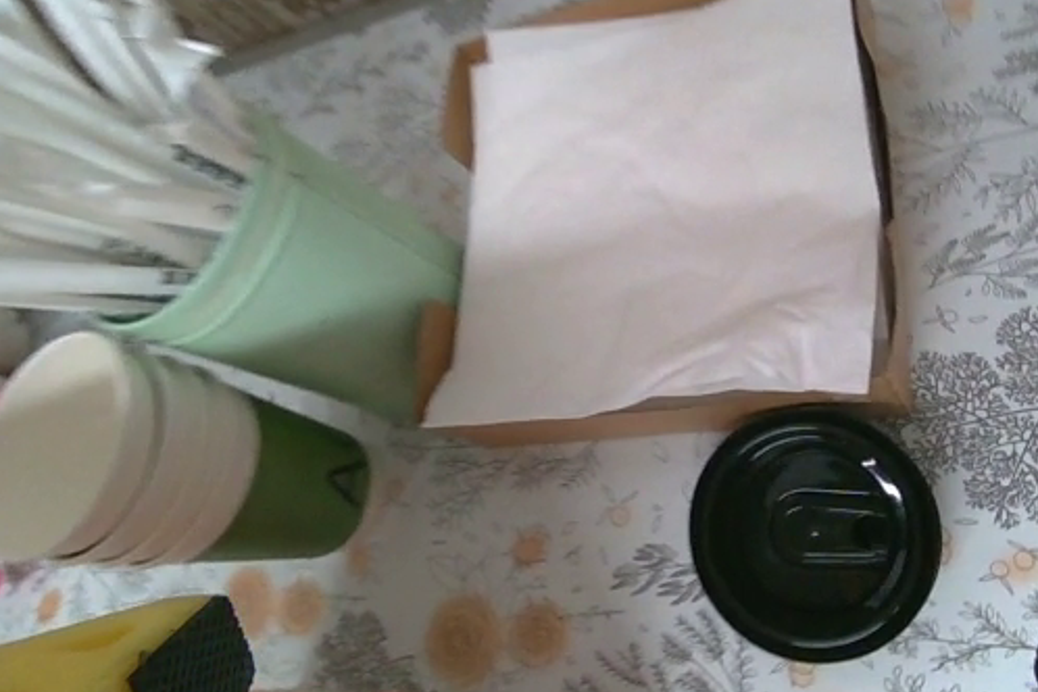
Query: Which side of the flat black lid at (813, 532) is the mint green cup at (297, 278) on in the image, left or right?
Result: left
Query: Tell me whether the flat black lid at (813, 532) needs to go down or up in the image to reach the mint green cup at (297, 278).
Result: up
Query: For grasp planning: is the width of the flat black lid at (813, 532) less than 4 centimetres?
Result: no
